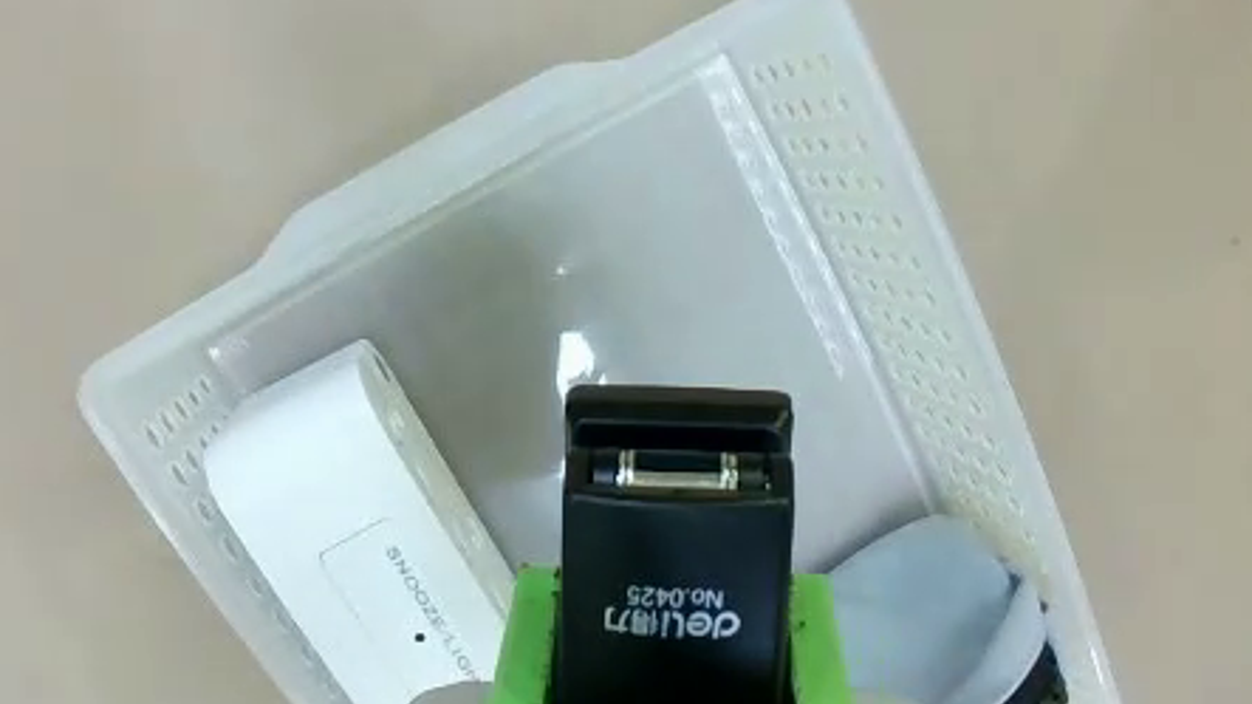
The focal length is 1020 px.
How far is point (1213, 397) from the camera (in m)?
0.371
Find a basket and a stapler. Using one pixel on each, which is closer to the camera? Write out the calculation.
Basket: pixel (840, 171), depth ≈ 28.3 cm
Stapler: pixel (674, 530), depth ≈ 11.2 cm
Compare the depths: 11.2 < 28.3
Closer to the camera: stapler
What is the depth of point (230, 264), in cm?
30.1
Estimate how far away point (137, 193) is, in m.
0.292
